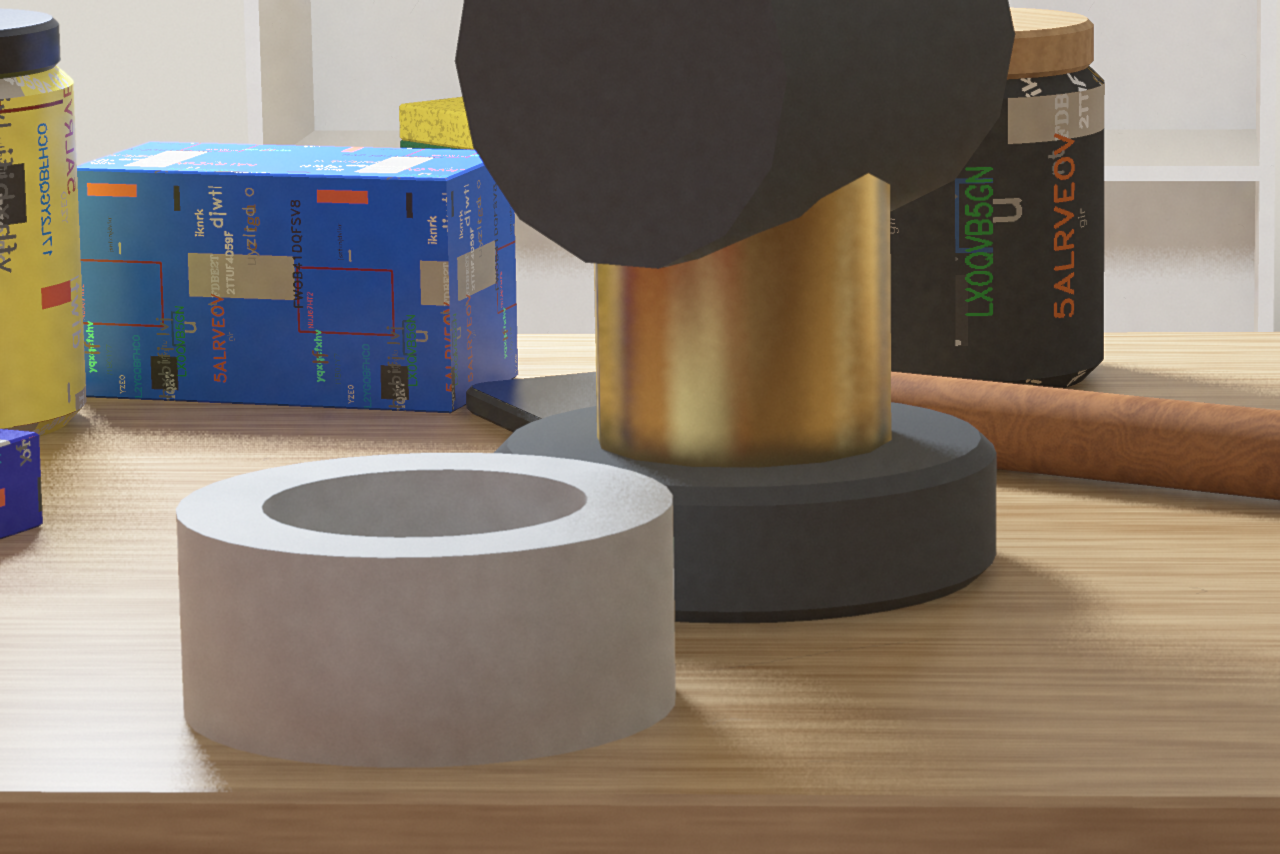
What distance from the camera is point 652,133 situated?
1.14 m

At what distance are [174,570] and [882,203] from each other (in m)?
0.21

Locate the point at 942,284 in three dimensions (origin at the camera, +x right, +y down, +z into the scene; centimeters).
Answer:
(9.4, -4.4, 142.7)

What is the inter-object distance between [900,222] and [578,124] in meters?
0.30

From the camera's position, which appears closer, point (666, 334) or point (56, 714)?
point (56, 714)

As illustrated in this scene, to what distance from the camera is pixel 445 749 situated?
1.02 m

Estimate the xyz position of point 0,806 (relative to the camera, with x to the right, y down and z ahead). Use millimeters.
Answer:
(-140, 83, 1006)

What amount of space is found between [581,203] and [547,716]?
0.574ft

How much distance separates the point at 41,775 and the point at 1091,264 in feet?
1.72

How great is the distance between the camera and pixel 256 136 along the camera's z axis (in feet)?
10.58

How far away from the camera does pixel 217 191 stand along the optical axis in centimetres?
143.6

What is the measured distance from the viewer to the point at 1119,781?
100.0 centimetres

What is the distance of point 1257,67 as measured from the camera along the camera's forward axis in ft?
10.74

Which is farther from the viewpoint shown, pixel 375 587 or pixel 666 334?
pixel 666 334

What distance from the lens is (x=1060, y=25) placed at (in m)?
1.43

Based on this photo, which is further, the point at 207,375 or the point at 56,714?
the point at 207,375

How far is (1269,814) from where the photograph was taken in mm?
984

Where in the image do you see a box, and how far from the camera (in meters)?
[296,276], 1.433 meters
